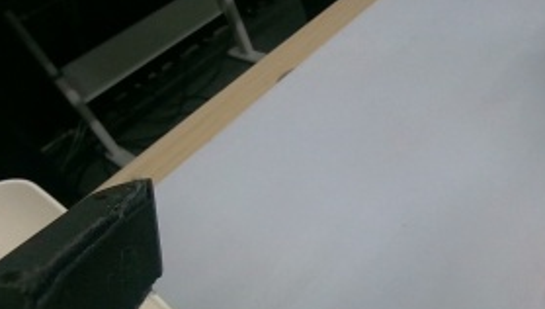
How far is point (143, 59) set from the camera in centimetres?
201.5

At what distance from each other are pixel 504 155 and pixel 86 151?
1.834 meters

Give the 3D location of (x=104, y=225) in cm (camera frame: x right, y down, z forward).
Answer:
(-2.6, 1.1, 7.1)

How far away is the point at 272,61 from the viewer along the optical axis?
0.623 metres

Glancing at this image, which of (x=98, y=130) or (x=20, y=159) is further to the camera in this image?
(x=98, y=130)

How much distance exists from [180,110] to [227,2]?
549 mm

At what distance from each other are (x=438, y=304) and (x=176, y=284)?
20.8cm

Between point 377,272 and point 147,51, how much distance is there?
6.281 feet

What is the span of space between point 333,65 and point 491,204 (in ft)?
0.913

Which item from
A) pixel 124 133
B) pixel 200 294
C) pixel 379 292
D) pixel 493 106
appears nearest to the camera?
pixel 379 292

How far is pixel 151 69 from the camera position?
2346 mm

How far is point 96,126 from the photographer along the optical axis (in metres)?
1.744

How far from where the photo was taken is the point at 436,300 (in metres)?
0.270

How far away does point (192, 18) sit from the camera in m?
2.117

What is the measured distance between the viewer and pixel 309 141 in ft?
1.421

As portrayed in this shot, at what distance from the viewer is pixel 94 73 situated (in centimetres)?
187.5

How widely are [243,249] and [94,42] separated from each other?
176.0 cm

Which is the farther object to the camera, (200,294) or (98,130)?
(98,130)

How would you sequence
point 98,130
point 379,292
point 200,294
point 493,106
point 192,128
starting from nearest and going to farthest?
point 379,292, point 200,294, point 493,106, point 192,128, point 98,130

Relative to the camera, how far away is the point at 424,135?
0.384m

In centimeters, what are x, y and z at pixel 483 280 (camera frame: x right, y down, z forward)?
(14.2, 8.5, 26.8)

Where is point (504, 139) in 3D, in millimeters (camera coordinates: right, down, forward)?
(203, -13, 349)

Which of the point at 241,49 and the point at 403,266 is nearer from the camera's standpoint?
the point at 403,266
